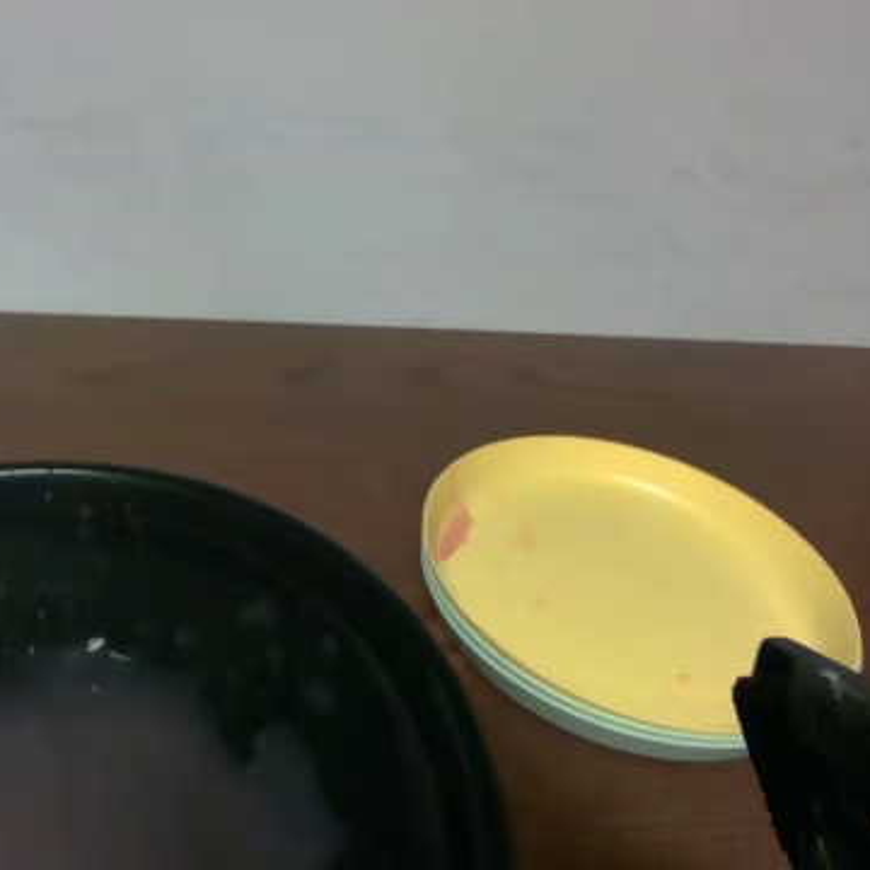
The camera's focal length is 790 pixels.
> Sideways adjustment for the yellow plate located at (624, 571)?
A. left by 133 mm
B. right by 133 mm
B. right by 133 mm
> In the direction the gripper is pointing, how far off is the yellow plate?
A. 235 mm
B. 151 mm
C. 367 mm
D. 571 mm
A. 235 mm
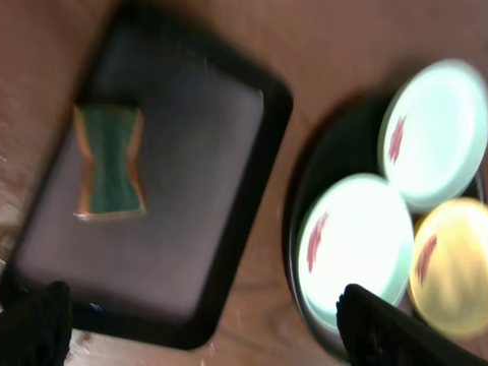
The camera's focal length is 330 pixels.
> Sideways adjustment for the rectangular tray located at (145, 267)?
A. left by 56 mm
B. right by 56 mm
A. left by 56 mm
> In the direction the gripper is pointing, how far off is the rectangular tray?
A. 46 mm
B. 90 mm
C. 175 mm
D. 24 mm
C. 175 mm
